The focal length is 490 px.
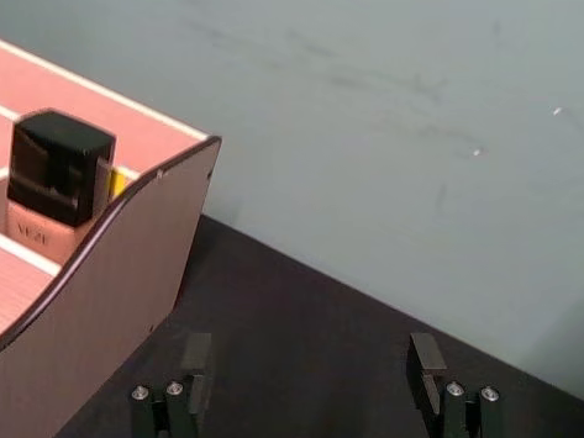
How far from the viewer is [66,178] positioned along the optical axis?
209mm

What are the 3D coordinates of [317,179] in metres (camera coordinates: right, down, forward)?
(0.023, -0.036, 0.436)

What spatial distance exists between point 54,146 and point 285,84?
0.798 ft

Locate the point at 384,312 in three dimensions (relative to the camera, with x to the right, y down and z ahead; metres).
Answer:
(0.080, 0.081, 0.426)

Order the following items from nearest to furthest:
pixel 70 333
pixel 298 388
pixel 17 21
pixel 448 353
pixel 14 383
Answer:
pixel 14 383 < pixel 70 333 < pixel 298 388 < pixel 448 353 < pixel 17 21

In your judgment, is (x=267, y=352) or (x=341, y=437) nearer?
(x=341, y=437)

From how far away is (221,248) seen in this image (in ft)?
1.40

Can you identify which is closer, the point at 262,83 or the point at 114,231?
the point at 114,231

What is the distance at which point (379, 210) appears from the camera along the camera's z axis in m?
0.43

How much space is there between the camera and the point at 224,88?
428 millimetres

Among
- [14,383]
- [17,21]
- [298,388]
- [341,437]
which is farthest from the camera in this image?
[17,21]

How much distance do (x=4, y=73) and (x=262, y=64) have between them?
0.19 meters

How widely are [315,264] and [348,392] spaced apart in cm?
15.4

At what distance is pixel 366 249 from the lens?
0.45m

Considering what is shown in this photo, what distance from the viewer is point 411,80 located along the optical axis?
378 mm

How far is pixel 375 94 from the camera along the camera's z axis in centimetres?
39.0

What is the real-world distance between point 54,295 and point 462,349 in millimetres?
344

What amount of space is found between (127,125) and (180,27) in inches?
6.68

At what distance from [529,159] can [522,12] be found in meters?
0.11

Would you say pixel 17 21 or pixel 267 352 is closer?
pixel 267 352

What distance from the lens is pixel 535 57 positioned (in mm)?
346

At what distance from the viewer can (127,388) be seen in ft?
0.94

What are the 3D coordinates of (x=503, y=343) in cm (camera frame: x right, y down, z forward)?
(19.2, 11.3, 44.6)
